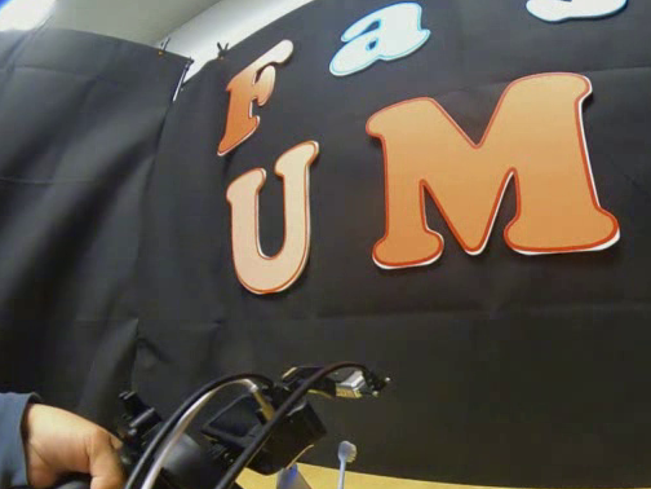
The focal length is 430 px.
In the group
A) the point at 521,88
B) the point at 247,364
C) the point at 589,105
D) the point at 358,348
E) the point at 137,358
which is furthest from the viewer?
the point at 137,358

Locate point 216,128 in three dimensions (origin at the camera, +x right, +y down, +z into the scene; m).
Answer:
(-0.299, -0.349, 1.028)

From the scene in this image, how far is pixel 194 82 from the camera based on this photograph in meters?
1.183

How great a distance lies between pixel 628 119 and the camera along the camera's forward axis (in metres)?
0.428

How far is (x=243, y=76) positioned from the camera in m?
1.038

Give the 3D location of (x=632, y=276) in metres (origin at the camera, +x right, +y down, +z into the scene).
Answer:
(0.366, 0.026, 0.402)

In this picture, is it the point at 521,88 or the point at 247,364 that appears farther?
the point at 247,364

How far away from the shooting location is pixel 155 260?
3.352 ft

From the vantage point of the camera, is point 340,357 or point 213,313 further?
point 213,313

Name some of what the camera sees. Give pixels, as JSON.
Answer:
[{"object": "toothbrush", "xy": [345, 457]}]

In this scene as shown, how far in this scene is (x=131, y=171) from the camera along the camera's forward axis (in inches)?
43.30

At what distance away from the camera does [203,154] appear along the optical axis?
1.030 m

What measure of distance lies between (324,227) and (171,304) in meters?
0.484

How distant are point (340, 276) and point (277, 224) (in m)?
0.201

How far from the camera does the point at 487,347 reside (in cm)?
51.2

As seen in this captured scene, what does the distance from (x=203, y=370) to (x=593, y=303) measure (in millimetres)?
792

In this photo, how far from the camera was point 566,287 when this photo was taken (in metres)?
0.455

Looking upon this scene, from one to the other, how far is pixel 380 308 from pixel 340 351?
0.115 metres
